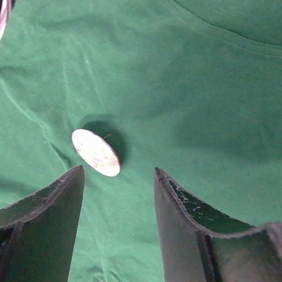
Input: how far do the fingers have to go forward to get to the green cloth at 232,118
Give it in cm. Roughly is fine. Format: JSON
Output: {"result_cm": 2}
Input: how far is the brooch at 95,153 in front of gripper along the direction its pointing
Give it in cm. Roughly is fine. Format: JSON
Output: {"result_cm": 3}
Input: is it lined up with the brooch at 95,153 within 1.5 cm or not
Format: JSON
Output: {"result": false}
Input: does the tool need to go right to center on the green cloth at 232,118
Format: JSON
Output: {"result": true}
